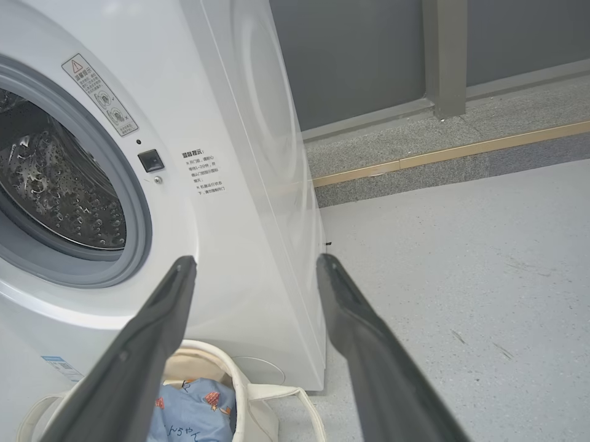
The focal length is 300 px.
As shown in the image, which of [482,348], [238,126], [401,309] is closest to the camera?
[238,126]

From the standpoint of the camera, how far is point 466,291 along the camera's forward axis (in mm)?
704

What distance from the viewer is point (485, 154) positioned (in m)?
0.99

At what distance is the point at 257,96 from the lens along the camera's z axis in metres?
0.39

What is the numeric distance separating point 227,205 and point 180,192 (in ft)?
0.21

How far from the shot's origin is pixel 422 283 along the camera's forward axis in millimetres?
750

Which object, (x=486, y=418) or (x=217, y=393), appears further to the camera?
(x=486, y=418)

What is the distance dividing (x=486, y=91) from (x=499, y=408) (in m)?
1.18

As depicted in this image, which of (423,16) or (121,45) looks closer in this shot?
(121,45)

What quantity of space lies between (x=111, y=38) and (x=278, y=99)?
0.31 m

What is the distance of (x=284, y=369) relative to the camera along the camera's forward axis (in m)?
0.51

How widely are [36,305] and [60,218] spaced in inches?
6.74

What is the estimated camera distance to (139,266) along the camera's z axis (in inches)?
16.81

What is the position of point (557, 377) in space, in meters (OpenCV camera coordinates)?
(0.437, 0.262, 0.516)

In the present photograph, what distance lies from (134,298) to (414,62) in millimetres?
1280

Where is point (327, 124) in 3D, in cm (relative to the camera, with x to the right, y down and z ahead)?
(13.3, -40.7, 133.5)

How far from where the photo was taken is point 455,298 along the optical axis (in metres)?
0.70

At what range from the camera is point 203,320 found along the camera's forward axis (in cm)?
45.1

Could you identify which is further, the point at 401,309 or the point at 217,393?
the point at 401,309

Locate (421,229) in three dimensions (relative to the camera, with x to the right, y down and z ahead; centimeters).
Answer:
(35.9, 2.6, 91.4)

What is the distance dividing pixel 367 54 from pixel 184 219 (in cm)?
113.3

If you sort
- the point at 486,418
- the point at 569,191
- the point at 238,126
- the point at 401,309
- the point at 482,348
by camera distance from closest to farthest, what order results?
1. the point at 238,126
2. the point at 486,418
3. the point at 482,348
4. the point at 401,309
5. the point at 569,191

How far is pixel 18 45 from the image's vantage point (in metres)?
0.27
